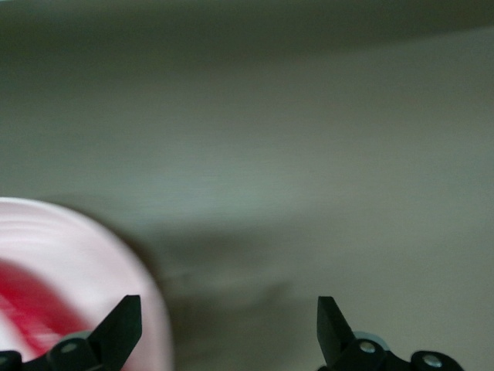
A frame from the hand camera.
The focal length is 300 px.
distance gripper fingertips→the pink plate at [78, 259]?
roughly 0.107 m
